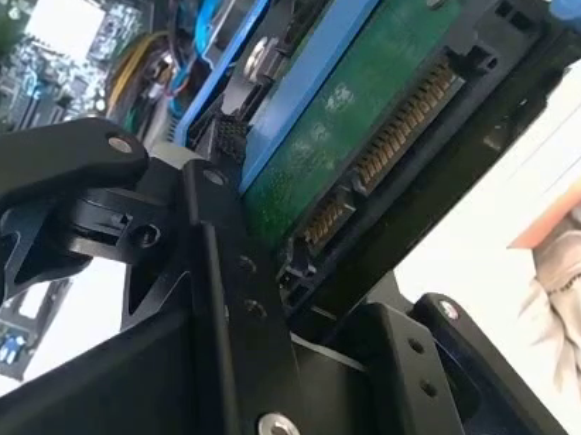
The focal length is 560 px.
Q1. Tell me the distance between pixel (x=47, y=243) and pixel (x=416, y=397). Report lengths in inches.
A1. 2.7 in

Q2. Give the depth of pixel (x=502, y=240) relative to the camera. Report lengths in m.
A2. 0.563 m

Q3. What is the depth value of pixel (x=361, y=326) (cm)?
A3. 10.5 cm

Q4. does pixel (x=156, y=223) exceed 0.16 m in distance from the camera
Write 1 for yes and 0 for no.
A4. 0

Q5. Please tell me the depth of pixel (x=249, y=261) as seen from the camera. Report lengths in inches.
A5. 3.6 in

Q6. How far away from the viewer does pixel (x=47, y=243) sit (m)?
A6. 0.098 m

